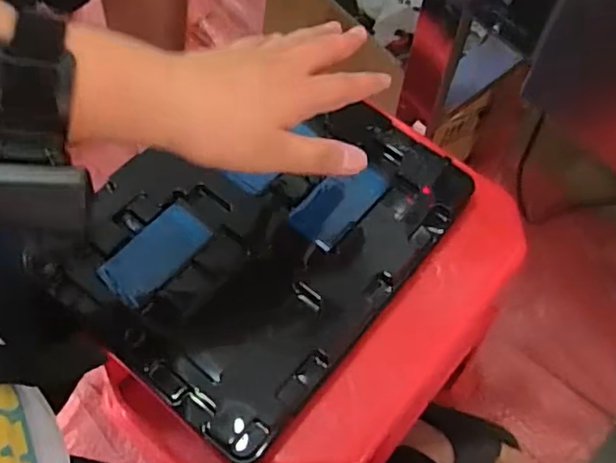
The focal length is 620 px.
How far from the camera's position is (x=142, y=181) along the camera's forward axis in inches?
18.31

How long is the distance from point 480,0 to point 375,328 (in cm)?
24.7

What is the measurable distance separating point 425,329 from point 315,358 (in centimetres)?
9.0

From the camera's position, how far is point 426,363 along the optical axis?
0.445 m

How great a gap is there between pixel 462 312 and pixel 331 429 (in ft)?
0.421

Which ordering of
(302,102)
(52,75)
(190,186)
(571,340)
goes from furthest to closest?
(571,340)
(190,186)
(302,102)
(52,75)

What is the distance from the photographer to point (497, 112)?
0.851 meters

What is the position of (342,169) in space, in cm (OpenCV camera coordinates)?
(2.0, -3.5, 35.2)

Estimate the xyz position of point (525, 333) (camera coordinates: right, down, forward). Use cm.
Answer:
(33.3, 15.6, 94.5)

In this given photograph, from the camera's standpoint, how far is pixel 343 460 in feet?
1.372

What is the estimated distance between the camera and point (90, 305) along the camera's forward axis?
1.465ft

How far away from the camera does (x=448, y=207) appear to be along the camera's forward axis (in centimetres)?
46.9

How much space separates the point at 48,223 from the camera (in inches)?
11.22

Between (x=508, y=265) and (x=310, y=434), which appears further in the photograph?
(x=508, y=265)

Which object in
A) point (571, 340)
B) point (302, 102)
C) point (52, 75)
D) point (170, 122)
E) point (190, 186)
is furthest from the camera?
point (571, 340)

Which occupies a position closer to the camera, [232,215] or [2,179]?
[2,179]

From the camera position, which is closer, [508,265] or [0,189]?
[0,189]

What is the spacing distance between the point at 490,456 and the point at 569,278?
423mm

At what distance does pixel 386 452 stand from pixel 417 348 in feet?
0.279

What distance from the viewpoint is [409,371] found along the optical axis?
443mm

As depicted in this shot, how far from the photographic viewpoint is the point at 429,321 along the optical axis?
0.454 m

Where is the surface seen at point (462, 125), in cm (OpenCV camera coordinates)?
(21.1, -14.6, 84.8)

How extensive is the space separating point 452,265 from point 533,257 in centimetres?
57.8
